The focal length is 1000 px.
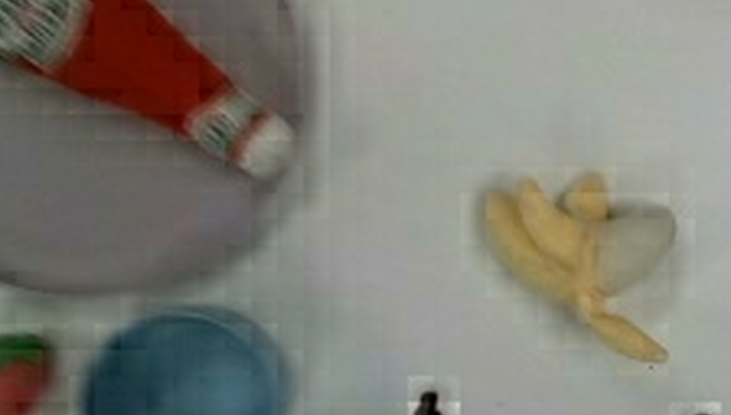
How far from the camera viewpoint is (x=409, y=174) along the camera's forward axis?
591 millimetres

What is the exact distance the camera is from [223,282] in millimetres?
596

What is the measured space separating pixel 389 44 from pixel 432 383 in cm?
20.1

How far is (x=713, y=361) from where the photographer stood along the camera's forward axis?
558mm

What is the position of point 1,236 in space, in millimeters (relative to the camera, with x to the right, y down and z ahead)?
(-202, 17, 592)

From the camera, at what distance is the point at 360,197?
593 mm

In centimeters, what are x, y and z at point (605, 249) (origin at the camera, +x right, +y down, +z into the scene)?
(13.3, 2.3, 54.7)

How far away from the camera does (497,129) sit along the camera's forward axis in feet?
1.933

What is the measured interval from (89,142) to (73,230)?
1.97 inches

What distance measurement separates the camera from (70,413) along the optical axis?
590 millimetres

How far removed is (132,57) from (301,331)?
177 mm

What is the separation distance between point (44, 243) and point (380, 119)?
0.659 feet

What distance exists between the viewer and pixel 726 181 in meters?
0.572

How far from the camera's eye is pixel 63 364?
0.593m

